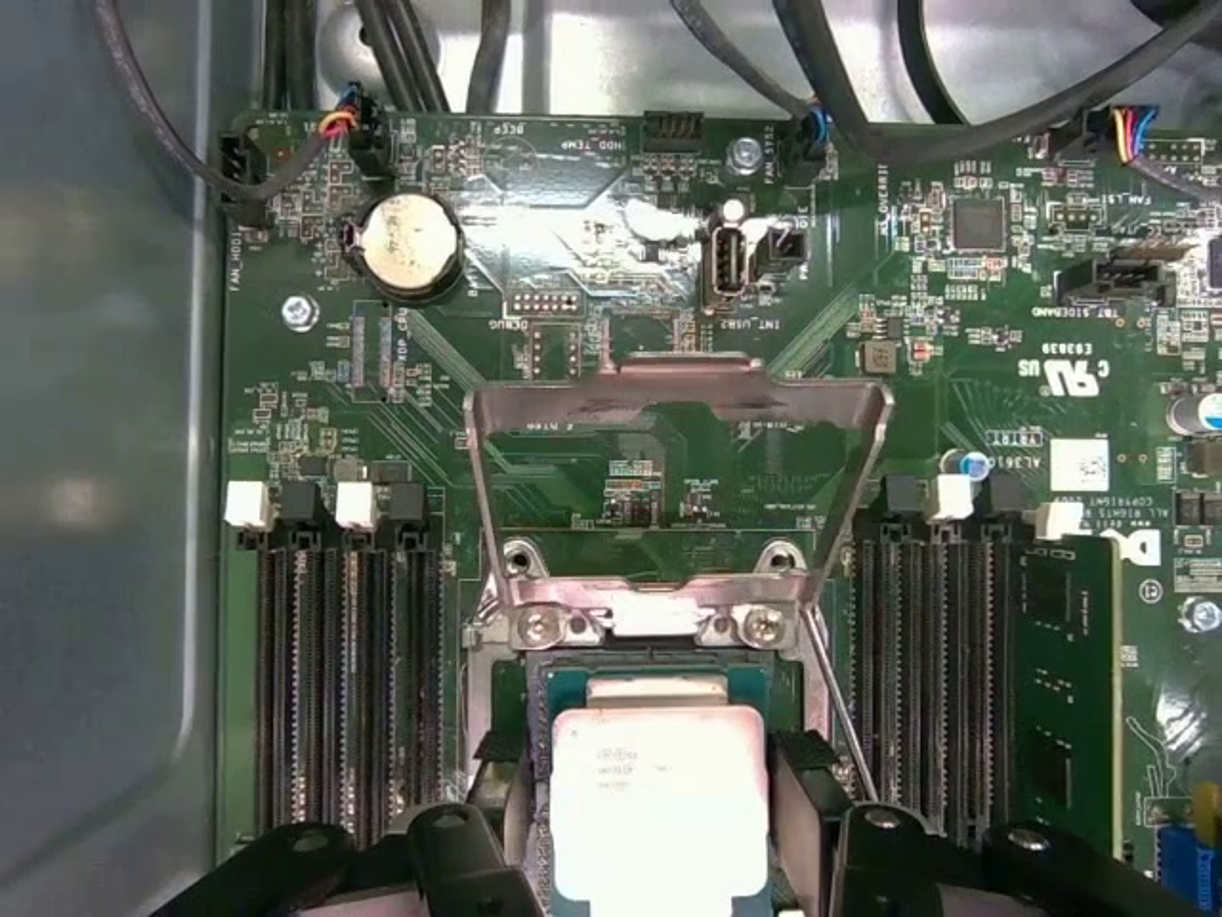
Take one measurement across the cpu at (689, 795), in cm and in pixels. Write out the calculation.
Actual span ≈ 4.0 cm
Edges: (548, 795), (768, 795)
Span in the image = 768 - 548 = 220 px
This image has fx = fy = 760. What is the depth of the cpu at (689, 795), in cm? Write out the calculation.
Depth = focal length · actual span / span in the image = 760 · 4.0 / 220 = 13.8 cm
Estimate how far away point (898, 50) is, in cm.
17.8
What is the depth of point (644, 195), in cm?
16.4
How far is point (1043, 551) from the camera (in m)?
0.149
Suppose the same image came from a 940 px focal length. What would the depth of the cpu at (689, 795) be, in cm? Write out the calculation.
Depth = focal length · actual span / span in the image = 940 · 4.0 / 220 = 17.1 cm
